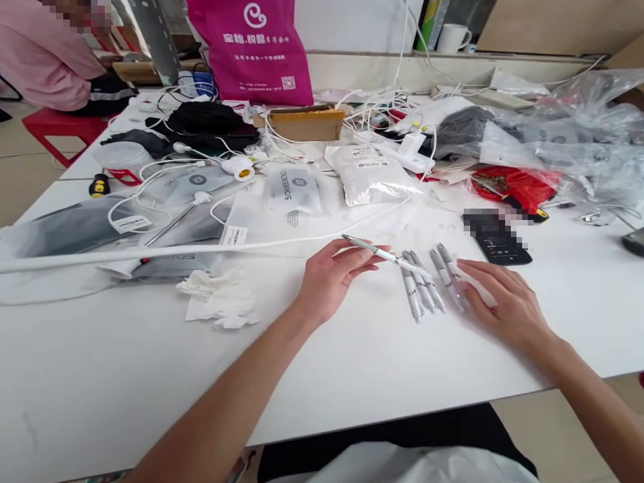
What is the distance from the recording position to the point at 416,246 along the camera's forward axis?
462 mm

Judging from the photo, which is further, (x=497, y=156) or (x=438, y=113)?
(x=438, y=113)

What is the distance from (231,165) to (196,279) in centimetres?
33.8

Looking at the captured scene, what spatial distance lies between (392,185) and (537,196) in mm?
294

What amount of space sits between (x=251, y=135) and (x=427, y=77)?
2.604 feet

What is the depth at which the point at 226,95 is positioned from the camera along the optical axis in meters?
0.786

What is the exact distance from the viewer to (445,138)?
56.6 centimetres

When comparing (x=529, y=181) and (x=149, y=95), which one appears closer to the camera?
(x=529, y=181)

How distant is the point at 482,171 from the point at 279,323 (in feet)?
2.024

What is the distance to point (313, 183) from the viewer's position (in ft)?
1.764

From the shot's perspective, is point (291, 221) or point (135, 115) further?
point (135, 115)

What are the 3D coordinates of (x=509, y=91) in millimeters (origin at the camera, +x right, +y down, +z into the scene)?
(694, -737, 827)

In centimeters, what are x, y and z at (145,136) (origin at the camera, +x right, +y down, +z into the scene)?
(-40.7, -32.7, 64.4)

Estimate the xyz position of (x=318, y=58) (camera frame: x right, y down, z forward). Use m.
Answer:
(-0.009, -0.793, 0.811)

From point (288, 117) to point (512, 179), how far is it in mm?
564

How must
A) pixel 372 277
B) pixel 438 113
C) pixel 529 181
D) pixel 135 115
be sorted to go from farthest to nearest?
pixel 135 115, pixel 438 113, pixel 529 181, pixel 372 277

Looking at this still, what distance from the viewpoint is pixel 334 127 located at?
66.2 centimetres

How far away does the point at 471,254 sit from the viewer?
1.480 ft

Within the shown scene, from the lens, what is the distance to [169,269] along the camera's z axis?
42.0cm

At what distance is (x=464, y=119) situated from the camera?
556mm

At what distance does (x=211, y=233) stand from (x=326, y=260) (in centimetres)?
22.6

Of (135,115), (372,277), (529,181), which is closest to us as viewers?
(372,277)

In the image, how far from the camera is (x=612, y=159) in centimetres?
46.4
